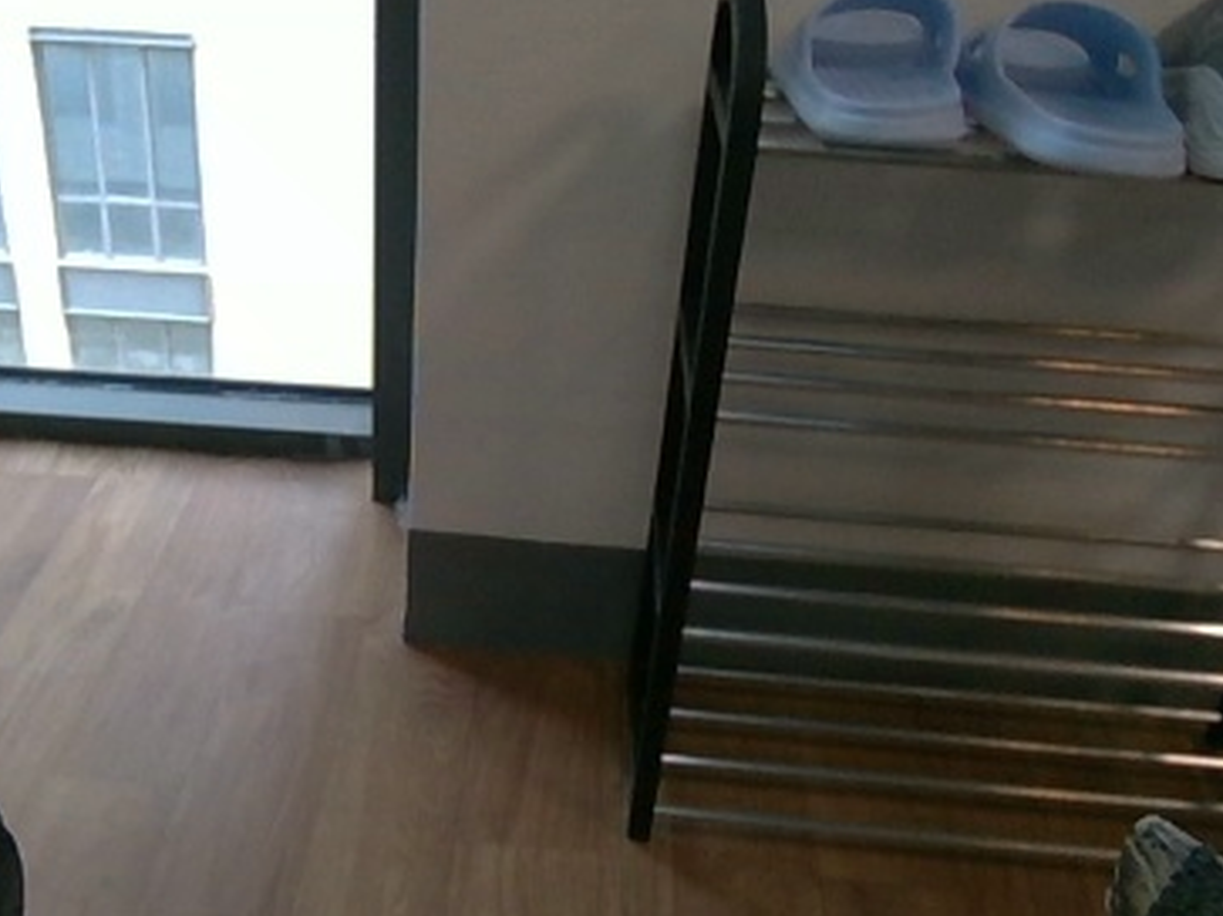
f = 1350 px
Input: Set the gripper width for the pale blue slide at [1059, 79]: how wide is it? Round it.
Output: Approximately 0.11 m.
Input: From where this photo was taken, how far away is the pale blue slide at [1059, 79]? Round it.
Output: Approximately 0.77 m.
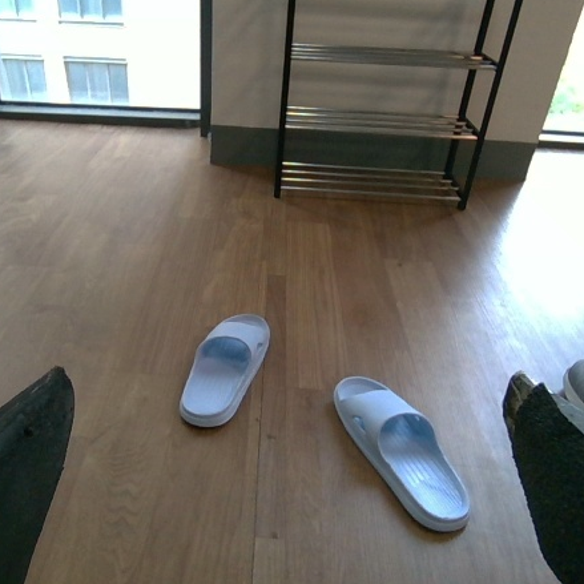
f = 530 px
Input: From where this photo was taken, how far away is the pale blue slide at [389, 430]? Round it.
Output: Approximately 0.70 m.
